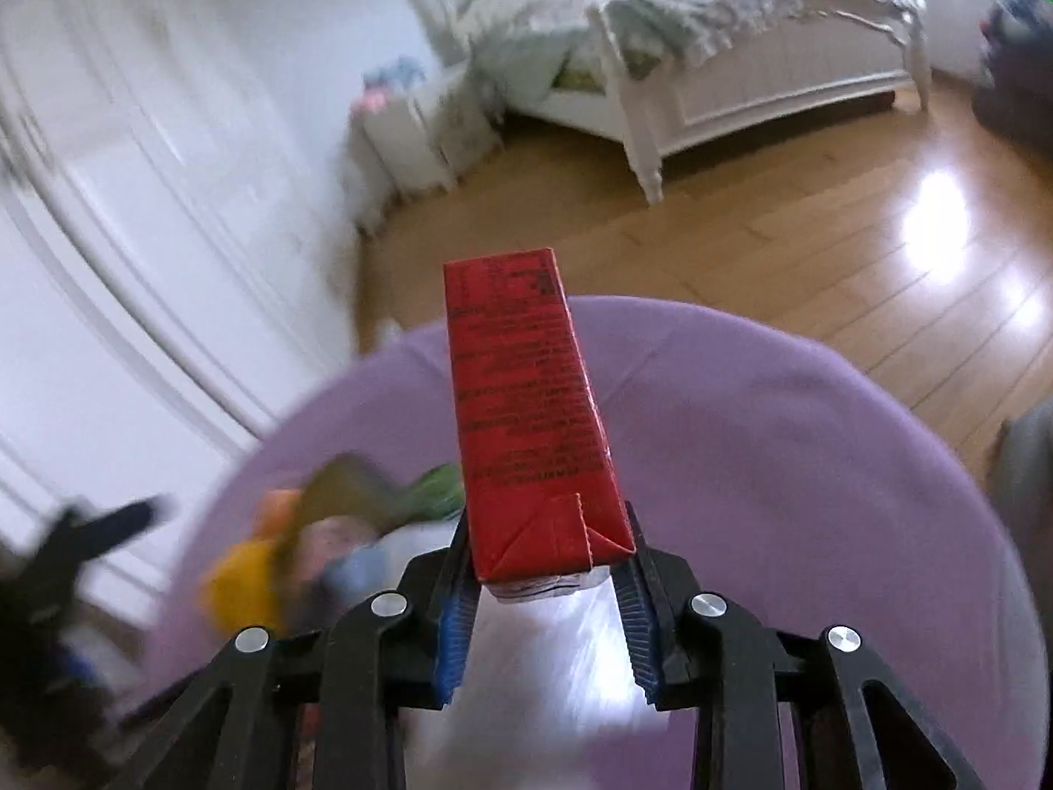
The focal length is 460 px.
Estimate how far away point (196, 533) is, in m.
0.317
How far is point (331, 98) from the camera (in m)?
1.973
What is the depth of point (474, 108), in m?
2.298
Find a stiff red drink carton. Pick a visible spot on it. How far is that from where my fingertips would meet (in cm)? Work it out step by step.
Where the fingertips would meet: pixel (545, 537), depth ≈ 12.9 cm
Stiff red drink carton: pixel (531, 420), depth ≈ 10.4 cm
Forward = object depth − fingertip depth = 10.4 − 12.9 = -2.5 cm
Right of the fingertips ≈ -0.3 cm
Down from the fingertips ≈ -3.4 cm
Total distance = √(forward² + right² + down²) = √((-2.5)² + (-0.3)² + (-3.4)²) = 4.2 cm
